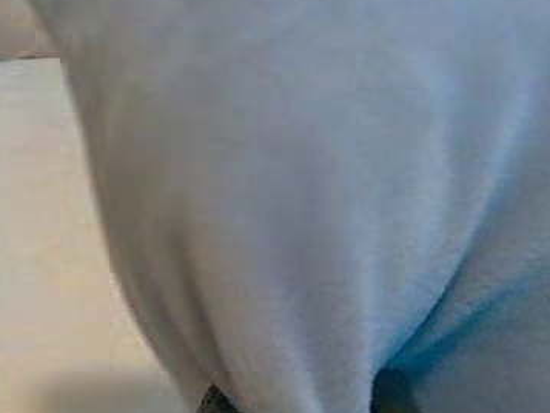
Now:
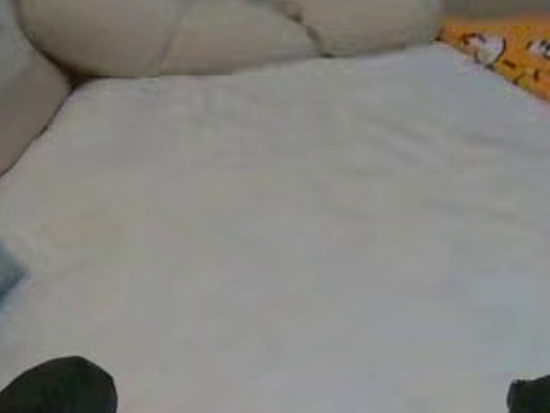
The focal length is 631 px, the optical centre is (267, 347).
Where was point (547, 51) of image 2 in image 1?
hidden
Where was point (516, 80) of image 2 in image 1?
hidden
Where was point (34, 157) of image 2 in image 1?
out of view
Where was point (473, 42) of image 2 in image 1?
hidden
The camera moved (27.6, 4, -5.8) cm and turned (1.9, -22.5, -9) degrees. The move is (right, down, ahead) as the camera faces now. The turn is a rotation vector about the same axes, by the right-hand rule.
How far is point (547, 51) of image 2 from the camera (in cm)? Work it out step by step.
Same point in image 1: hidden, so can't triangulate
Depth ~ 98.0 cm
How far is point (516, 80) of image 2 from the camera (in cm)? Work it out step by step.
Same point in image 1: hidden, so can't triangulate
Depth ~ 89.5 cm
